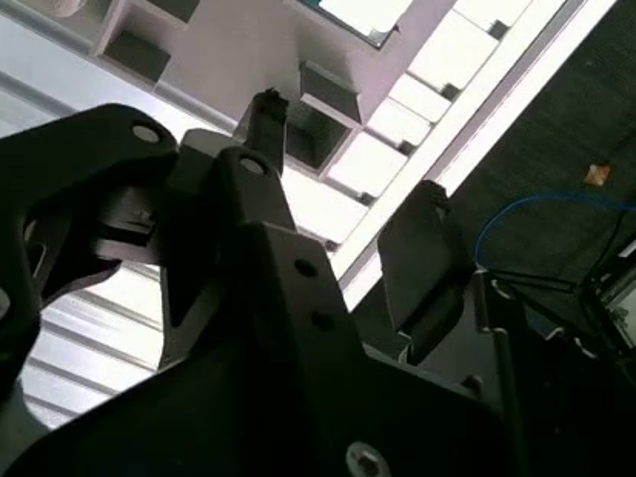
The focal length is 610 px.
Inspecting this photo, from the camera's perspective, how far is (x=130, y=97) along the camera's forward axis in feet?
1.072

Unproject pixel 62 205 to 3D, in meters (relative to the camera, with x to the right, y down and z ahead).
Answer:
(-0.039, -0.005, 0.090)

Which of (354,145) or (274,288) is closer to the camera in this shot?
(274,288)

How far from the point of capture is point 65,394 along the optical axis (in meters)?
0.457

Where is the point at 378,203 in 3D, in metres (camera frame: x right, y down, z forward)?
(0.036, -0.021, 0.369)

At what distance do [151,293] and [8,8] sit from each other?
0.634 feet

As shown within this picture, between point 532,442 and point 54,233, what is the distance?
7.6cm

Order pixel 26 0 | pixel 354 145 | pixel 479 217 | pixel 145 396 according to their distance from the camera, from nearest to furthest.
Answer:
1. pixel 145 396
2. pixel 26 0
3. pixel 354 145
4. pixel 479 217

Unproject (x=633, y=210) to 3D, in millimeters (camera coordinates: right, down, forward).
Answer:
(658, -60, 1291)

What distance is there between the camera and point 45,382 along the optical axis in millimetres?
448

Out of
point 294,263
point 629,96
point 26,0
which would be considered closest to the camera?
point 294,263

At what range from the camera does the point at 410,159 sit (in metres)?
0.352

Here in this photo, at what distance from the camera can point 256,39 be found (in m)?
0.302

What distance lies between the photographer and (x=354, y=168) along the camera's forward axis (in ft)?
1.166

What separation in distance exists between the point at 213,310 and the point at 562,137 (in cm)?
123.2

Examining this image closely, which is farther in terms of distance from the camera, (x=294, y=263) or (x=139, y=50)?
(x=139, y=50)

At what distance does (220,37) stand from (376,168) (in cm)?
11.6

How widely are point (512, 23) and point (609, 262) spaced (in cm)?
111.4

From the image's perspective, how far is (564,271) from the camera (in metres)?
1.390

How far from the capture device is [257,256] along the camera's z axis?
3.52 inches

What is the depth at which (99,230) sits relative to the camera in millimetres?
106

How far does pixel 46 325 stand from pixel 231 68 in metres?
0.232

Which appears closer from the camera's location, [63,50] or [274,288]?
[274,288]
